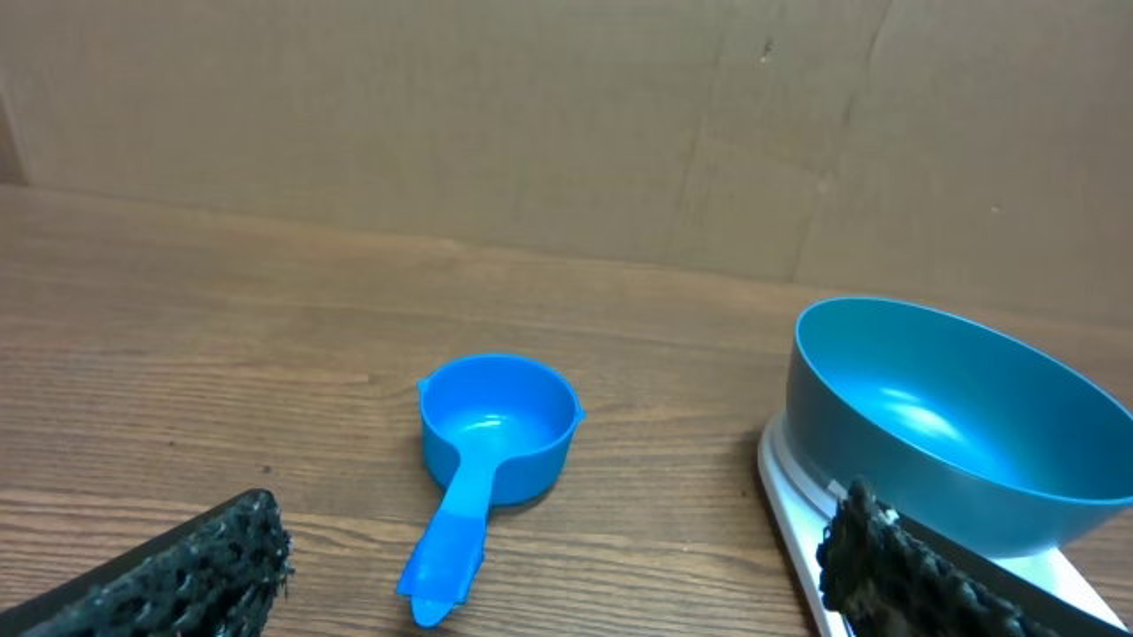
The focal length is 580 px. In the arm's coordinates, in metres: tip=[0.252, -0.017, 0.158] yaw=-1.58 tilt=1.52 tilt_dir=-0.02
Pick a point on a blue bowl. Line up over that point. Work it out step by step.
Blue bowl: pixel (939, 409)
Spot straight below the gripper: below the image
Gap right in the image ≈ 0.260 m
Gap up in the image ≈ 0.226 m
Image right, in the arm's axes = (cos(yaw), sin(yaw)) = (cos(-1.58), sin(-1.58)) = (-0.009, -1.000)
Image up, in the arm's axes = (-sin(yaw), cos(yaw)) = (1.000, -0.009)
Move = gap right · image right + gap up · image up = 0.260 · (-0.009, -1.000) + 0.226 · (1.000, -0.009) = (0.224, -0.262) m
Goal = tip + move = (0.252, -0.017) + (0.224, -0.262) = (0.476, -0.279) m
Distance to move = √(0.224² + (-0.262)²) = 0.345 m
Lined up to begin with (within 0.02 m)? 0.345 ≥ 0.02, so no
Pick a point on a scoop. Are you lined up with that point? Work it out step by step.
Scoop: pixel (501, 407)
Spot straight below the gripper: below the image
Gap right in the image ≈ -0.017 m
Gap up in the image ≈ 0.221 m
Image right, in the arm's axes = (cos(yaw), sin(yaw)) = (cos(-1.58), sin(-1.58)) = (-0.009, -1.000)
Image up, in the arm's axes = (-sin(yaw), cos(yaw)) = (1.000, -0.009)
Move = gap right · image right + gap up · image up = -0.017 · (-0.009, -1.000) + 0.221 · (1.000, -0.009) = (0.221, 0.015) m
Goal = tip + move = (0.252, -0.017) + (0.221, 0.015) = (0.473, -0.002) m
Distance to move = √(0.221² + 0.015²) = 0.222 m
Lined up (within 0.02 m)? 0.222 ≥ 0.02, so no
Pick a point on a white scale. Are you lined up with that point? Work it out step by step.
White scale: pixel (804, 503)
Spot straight below the gripper: below the image
Gap right in the image ≈ 0.155 m
Gap up in the image ≈ 0.158 m
Image right, in the arm's axes = (cos(yaw), sin(yaw)) = (cos(-1.58), sin(-1.58)) = (-0.009, -1.000)
Image up, in the arm's axes = (-sin(yaw), cos(yaw)) = (1.000, -0.009)
Move = gap right · image right + gap up · image up = 0.155 · (-0.009, -1.000) + 0.158 · (1.000, -0.009) = (0.157, -0.156) m
Goal = tip + move = (0.252, -0.017) + (0.157, -0.156) = (0.409, -0.173) m
Distance to move = √(0.157² + (-0.156)²) = 0.221 m
Lined up (within 0.02 m)? 0.221 ≥ 0.02, so no
